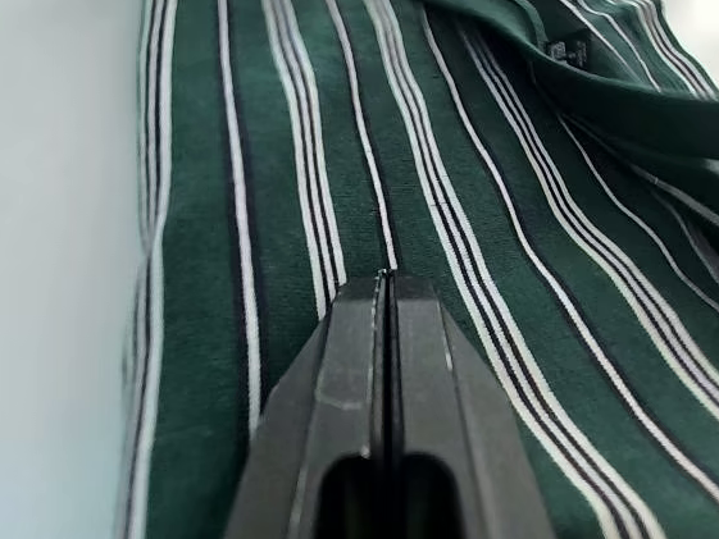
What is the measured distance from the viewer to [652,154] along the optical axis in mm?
128

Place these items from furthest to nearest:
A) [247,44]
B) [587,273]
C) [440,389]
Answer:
[247,44]
[587,273]
[440,389]

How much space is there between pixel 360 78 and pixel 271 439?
130 mm

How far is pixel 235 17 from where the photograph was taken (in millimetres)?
155

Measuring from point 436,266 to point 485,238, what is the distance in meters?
0.020

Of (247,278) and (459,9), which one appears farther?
(459,9)

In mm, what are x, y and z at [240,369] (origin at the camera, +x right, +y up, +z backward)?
(-26, -22, -88)

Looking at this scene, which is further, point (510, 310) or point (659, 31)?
point (659, 31)

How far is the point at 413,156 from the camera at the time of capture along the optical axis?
0.128m

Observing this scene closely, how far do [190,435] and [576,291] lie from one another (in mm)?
105

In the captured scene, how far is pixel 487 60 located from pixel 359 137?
0.242 ft

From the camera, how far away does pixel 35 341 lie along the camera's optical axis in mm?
104

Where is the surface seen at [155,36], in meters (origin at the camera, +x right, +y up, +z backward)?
(-0.075, 0.086, -0.147)

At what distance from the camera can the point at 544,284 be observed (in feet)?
0.361

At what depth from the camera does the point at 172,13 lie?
0.153 meters

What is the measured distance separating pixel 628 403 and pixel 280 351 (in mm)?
88

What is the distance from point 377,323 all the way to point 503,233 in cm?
6.6

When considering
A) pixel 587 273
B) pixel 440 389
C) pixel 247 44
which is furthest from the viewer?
pixel 247 44

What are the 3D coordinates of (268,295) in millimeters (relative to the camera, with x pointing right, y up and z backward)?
(-23, -6, -97)

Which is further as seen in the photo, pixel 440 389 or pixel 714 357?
pixel 714 357

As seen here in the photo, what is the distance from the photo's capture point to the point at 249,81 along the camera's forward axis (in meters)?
0.136

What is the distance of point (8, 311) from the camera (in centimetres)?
10.7

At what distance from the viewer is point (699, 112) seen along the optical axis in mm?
112
